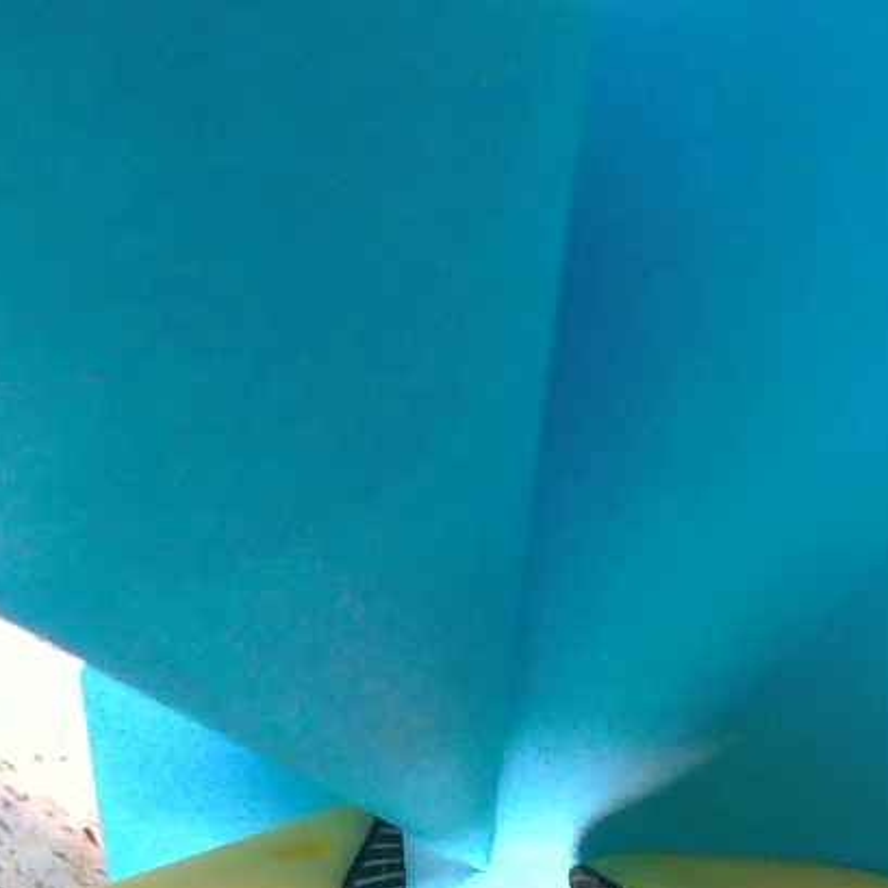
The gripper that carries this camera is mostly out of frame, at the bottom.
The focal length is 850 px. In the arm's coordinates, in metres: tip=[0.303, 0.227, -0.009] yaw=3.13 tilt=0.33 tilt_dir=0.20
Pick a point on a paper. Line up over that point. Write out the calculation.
Paper: at (244, 391)
Where the gripper would land: (519, 845)
Error right in the picture ~ -0.025 m
Error up in the picture ~ 0.051 m
Picture right, in the arm's axes = (cos(yaw), sin(yaw)) = (cos(3.13), sin(3.13)) = (-1.000, 0.012)
Picture up, in the arm's axes = (-sin(yaw), cos(yaw)) = (-0.012, -1.000)
Move = error right * picture right + error up * picture up = -0.025 * (-1.000, 0.012) + 0.051 * (-0.012, -1.000) = (0.024, -0.051) m
New position = tip + move = (0.303, 0.227) + (0.024, -0.051) = (0.327, 0.176) m
Length of the move = sqrt(0.024**2 + (-0.051)**2) = 0.056 m
Lined up to begin with (within 0.02 m)? 0.056 >= 0.02, so no
